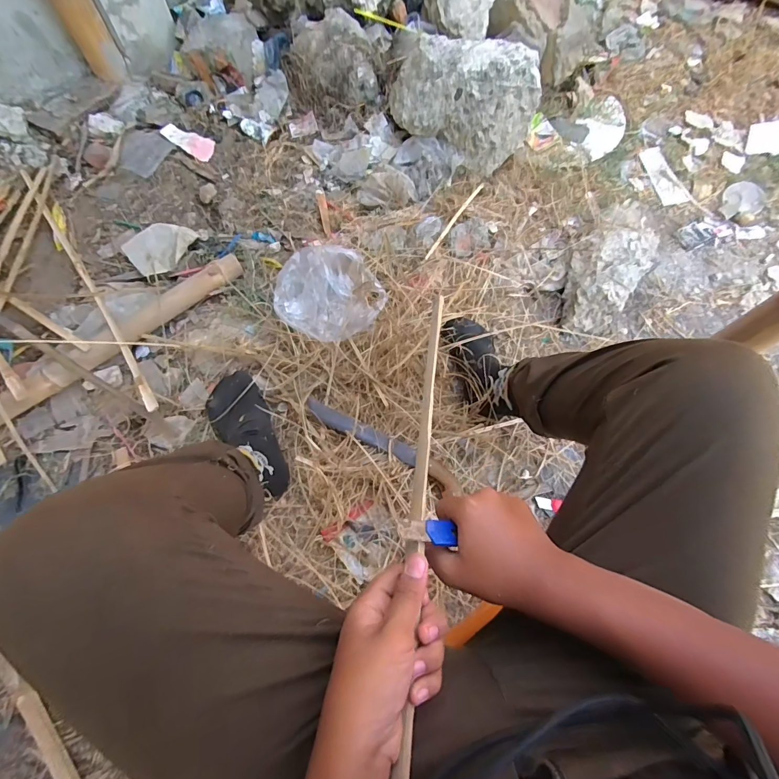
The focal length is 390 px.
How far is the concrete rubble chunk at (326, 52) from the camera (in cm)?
104.1
